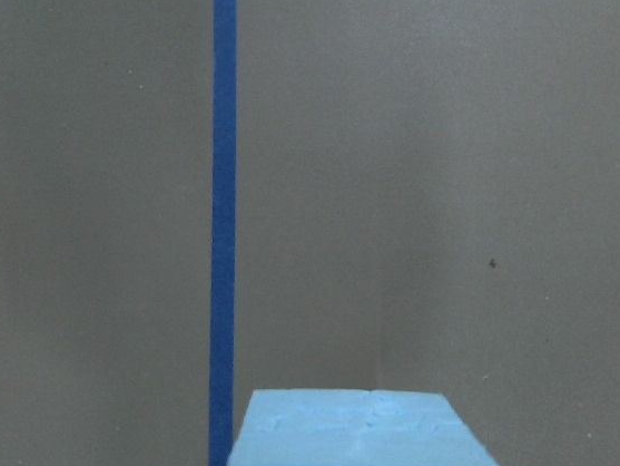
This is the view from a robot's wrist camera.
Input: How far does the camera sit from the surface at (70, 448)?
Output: It's about 215mm away.
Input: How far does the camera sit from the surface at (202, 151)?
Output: It's about 217mm away.
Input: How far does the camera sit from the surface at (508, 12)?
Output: It's about 217mm away.
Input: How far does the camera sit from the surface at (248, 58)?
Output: It's about 218mm away.
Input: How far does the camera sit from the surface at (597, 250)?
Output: It's about 214mm away.
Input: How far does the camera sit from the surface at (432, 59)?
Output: It's about 217mm away.
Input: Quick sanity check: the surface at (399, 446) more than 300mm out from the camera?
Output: no
